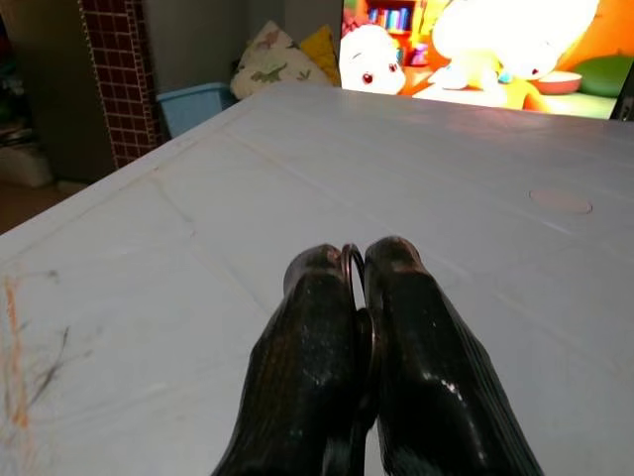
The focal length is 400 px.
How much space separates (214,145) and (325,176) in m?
0.137

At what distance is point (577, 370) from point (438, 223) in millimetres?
141

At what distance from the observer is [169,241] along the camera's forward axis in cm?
26.6

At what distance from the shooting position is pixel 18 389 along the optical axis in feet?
0.545

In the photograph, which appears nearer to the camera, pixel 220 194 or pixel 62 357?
pixel 62 357

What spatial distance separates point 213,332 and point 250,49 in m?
1.091

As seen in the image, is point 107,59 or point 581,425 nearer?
point 581,425

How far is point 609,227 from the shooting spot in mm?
319

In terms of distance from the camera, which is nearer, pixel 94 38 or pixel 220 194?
pixel 220 194

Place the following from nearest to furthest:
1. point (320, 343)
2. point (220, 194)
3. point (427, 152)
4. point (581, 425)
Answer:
1. point (320, 343)
2. point (581, 425)
3. point (220, 194)
4. point (427, 152)

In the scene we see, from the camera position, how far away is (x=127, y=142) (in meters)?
1.250

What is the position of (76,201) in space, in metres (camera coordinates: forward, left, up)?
(0.309, 0.190, 0.026)

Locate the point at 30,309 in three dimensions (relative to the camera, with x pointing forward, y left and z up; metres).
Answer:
(0.205, 0.150, -0.039)

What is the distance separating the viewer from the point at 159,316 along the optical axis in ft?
0.678

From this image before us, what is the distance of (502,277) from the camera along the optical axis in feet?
0.827

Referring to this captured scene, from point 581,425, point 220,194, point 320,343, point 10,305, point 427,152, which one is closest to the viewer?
point 320,343

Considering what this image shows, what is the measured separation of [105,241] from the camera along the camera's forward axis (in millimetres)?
262

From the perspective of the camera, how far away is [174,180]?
1.142 ft

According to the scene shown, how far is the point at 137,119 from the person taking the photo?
118.8 cm

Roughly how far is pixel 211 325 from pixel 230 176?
19.1cm

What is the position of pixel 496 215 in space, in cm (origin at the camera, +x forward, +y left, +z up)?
(32.5, -14.5, 1.6)

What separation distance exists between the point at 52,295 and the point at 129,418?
0.100 meters

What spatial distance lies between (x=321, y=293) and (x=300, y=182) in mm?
293
